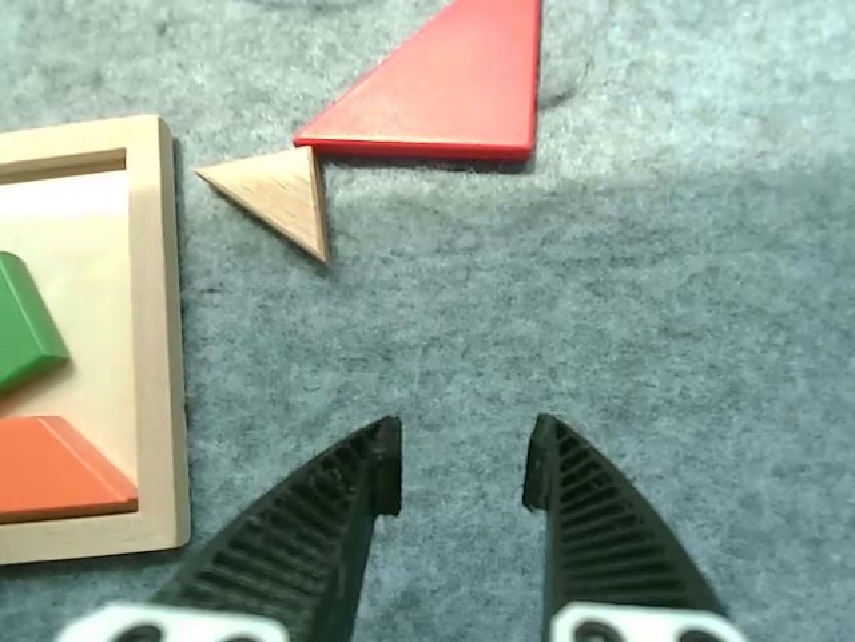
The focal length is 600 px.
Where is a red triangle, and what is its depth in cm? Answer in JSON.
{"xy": [449, 87], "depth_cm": 17.1}
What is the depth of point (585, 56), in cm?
18.0
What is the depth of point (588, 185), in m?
0.174
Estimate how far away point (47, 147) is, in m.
0.175
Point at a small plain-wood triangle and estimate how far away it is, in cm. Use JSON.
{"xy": [278, 191], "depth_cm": 16.8}
